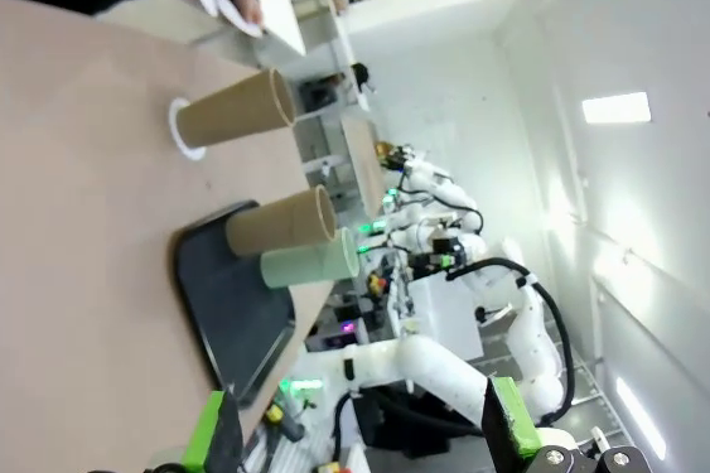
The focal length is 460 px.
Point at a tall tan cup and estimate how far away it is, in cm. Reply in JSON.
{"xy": [298, 220], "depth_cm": 66.3}
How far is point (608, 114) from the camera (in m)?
2.751
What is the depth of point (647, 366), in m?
2.802
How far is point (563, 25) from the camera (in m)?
3.030
